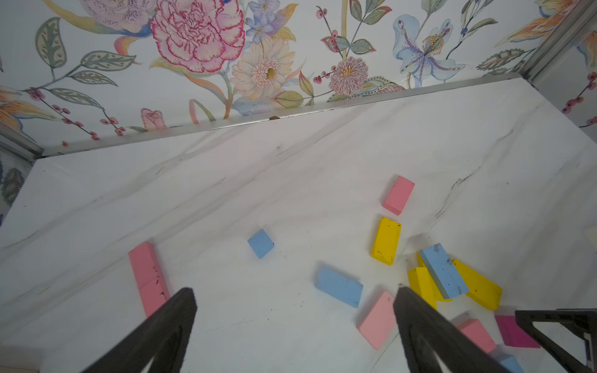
Q1. Is the gripper to the left of the outer pink block @ (376, 327) in the image? Return a boolean.
A1. True

Q2. Tell me the along-axis distance from the gripper's tips to the blue cube @ (448, 280).
A2. Approximately 12.3cm.

Q3. I need to know whether the blue square block @ (334, 284) is less than 40cm from the hand's fingertips. Return a boolean.
A3. True

